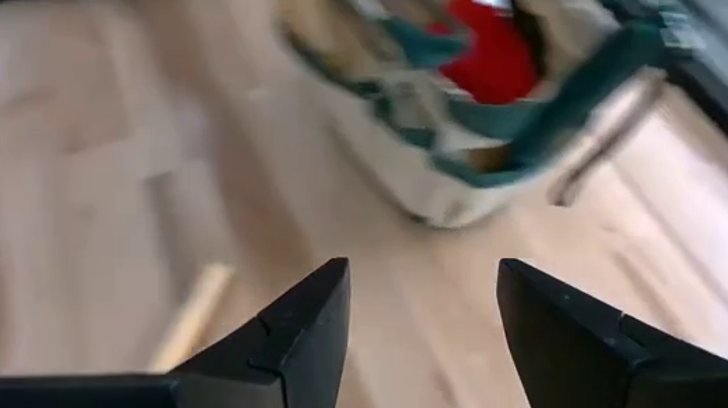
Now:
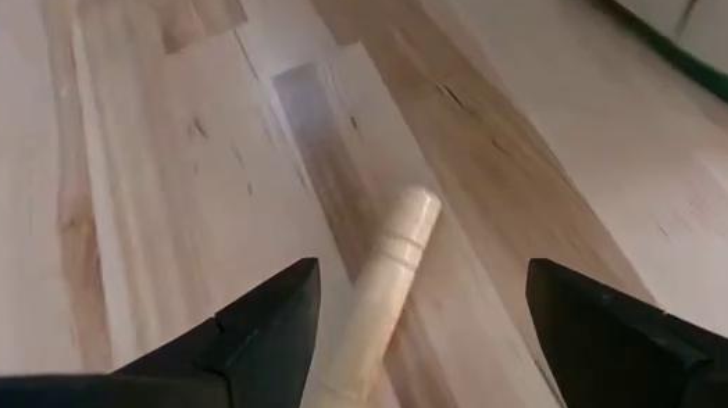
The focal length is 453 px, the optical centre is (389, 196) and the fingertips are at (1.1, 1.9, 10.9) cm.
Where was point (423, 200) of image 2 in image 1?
[222, 269]
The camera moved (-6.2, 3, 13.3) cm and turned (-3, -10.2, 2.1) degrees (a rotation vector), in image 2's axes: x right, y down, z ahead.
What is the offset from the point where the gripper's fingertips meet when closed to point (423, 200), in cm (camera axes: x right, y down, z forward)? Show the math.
Match in image 1: (222, 269)
Lens distortion: small
With the camera's turn undone = (222, 269) rotated by (3, 10.2, -2.1) degrees = (312, 246)
Parallax in x = 312 - 423 = -111 px
Pixels from centre = 312 - 389 = -77 px
Depth = (focal length * move right - pixels from centre * move ahead) / parallax = (453 * (-6.2) - (-77) * 13.3) / (-111) = (-2808.6 - (-1024.1)) / (-111) = -1784.5 / (-111) = 16.1 cm
Right of the camera = (x - centre x) * depth / focal length = (423 - 389) * 16.1 / 453 = 1.2 cm
Down from the camera = (y - centre y) * depth / focal length = (200 - 196) * 16.1 / 453 = 0.1 cm
From the fingertips = (right, down, depth) - fingertips = (1.2, 0.1, 16.1) - (1.1, 1.9, 10.9) = (0.1, -1.8, 5.2) cm
Between the fingers? no
